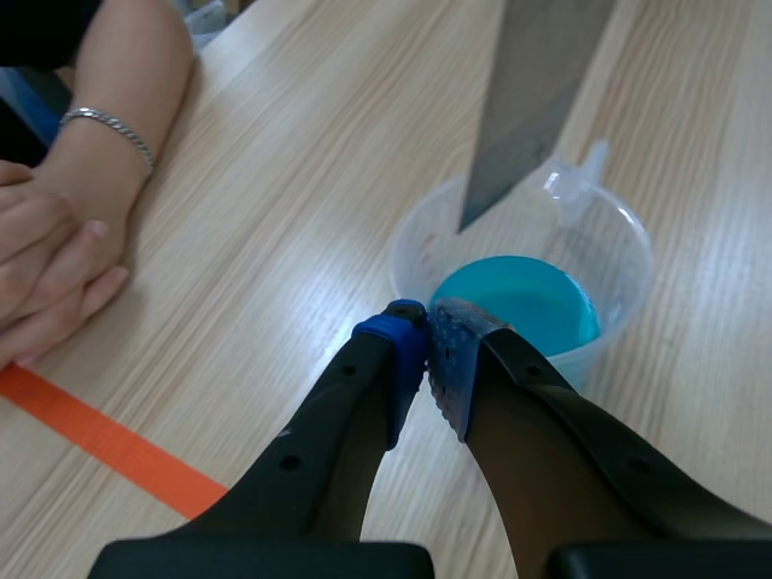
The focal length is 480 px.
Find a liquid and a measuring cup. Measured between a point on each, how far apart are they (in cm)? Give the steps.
Liquid: pixel (526, 292), depth: about 23.9 cm
Measuring cup: pixel (559, 217), depth: about 20.8 cm
Gap in the image plane: about 3.3 cm
Depth gap = 23.9 - 20.8 = 3.1 cm
Distance = sqrt(gap in the image plane^2 + depth gap^2) = sqrt(3.3^2 + 3.1^2) = 4.5 cm
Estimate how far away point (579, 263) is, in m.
0.215
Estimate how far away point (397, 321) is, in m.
0.110
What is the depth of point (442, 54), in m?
0.404
